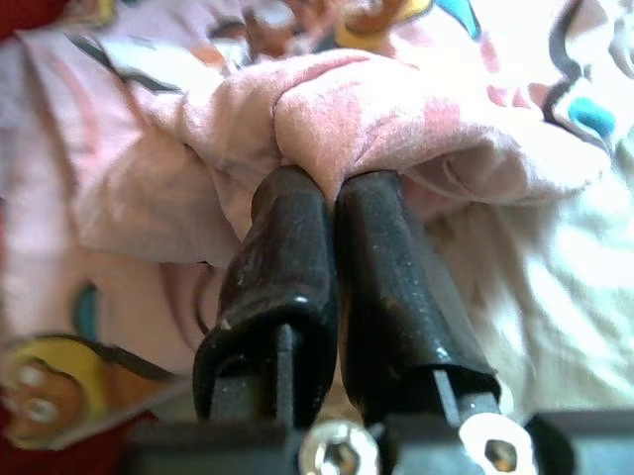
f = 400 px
<question>Estimate the distance from the camera to the pink quilt at (367, 119). (Unit: centimeters) Return JSON.</question>
<answer>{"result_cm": 8.0}</answer>
<question>From where this photo was taken, how far away is the point at (538, 75) in centimeters? Return JSON.</question>
<answer>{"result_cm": 24.2}</answer>
<question>How far into the scene is the point at (579, 319), counting from the camera in centimeters? Return JSON.</question>
<answer>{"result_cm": 22.9}</answer>
<question>How far off is the pink quilt at (367, 119) from the point at (579, 319) in centimeters? Return JSON.</question>
<answer>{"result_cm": 22.1}</answer>
